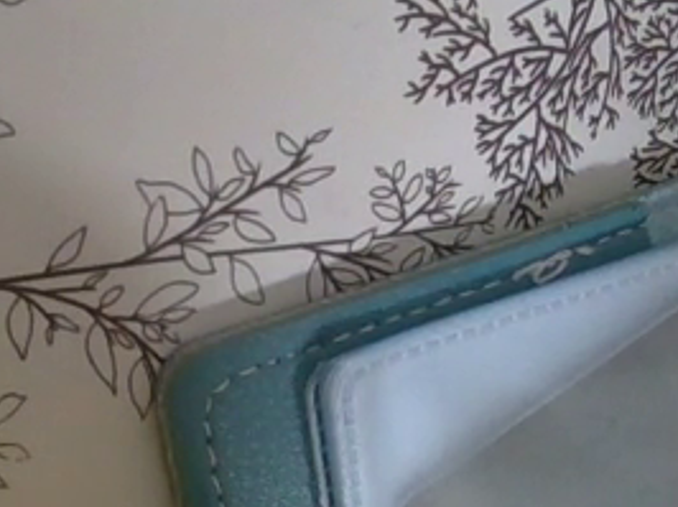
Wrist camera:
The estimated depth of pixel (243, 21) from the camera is 8.9 cm.
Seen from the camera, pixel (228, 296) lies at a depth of 9.1 cm.
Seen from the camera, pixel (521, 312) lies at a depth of 10.2 cm.
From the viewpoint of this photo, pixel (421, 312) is 9.8 cm away.
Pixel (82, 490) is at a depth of 8.5 cm.
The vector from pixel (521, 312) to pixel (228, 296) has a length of 3.0 cm.
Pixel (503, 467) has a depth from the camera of 10.4 cm.
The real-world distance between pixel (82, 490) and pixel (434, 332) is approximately 3.6 cm.
